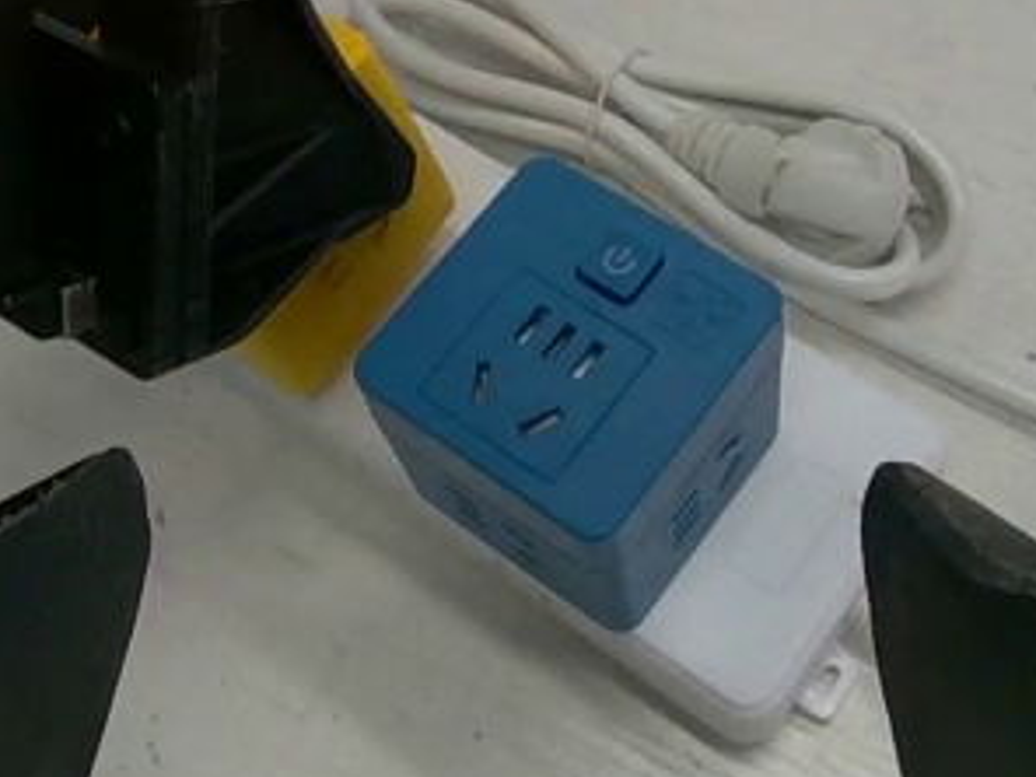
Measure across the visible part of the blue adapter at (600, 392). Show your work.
True size ~ 7.4 cm
Endpoints: (431, 270), (734, 490)
Size in the image = sqrt((734 - 431)**2 + (490 - 270)**2) = 374 px
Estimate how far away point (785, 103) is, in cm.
34.6
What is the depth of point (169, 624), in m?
0.325
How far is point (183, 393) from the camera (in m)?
0.352
